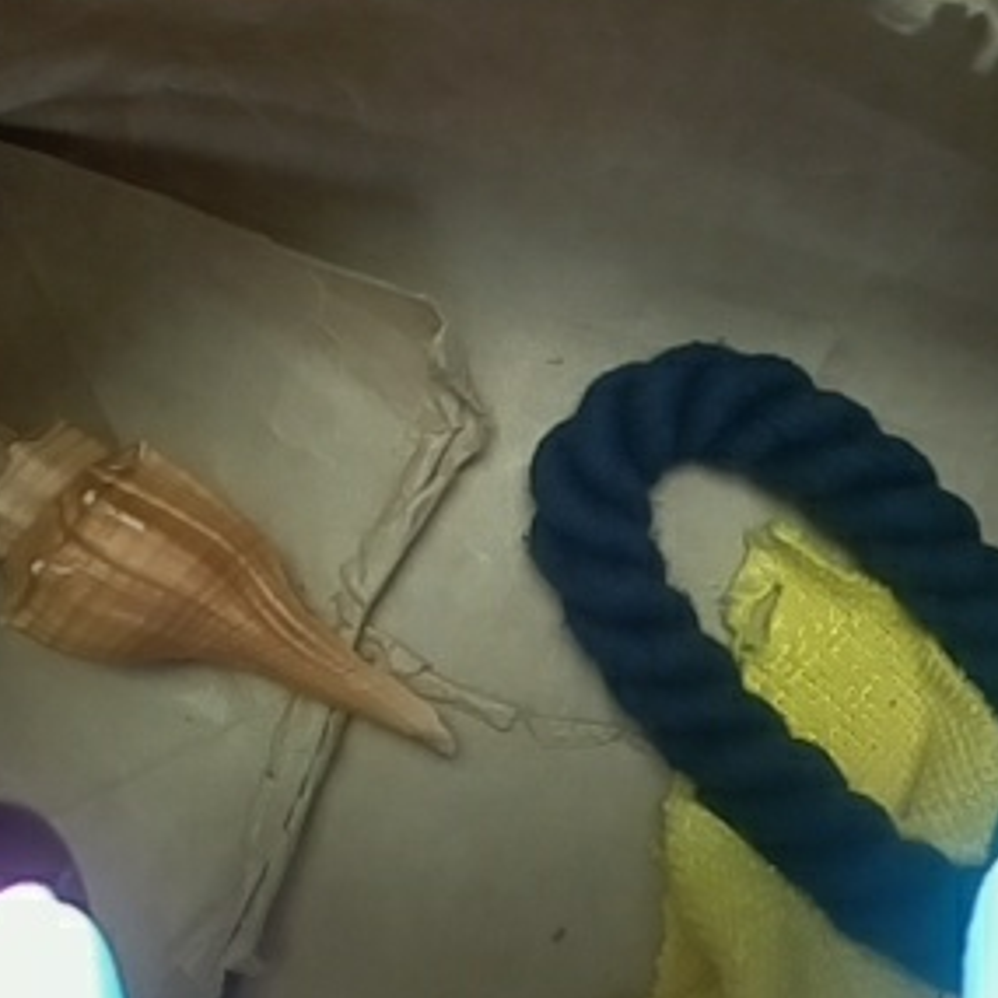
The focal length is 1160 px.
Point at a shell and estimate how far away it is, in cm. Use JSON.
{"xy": [162, 569], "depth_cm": 16.3}
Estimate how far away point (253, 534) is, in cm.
17.1
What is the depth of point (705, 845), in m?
0.161
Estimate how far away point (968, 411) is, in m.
0.177
